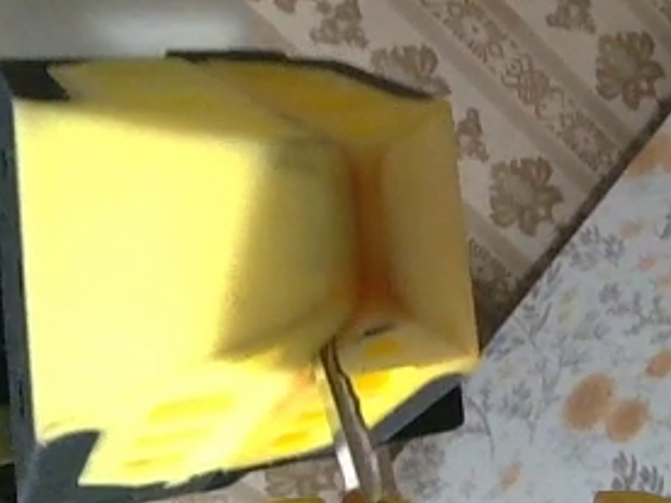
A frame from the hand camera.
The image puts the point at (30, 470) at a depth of 11.2 centimetres.
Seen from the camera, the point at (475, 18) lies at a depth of 74.4 centimetres.
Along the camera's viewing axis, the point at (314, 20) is 71.6 centimetres out.
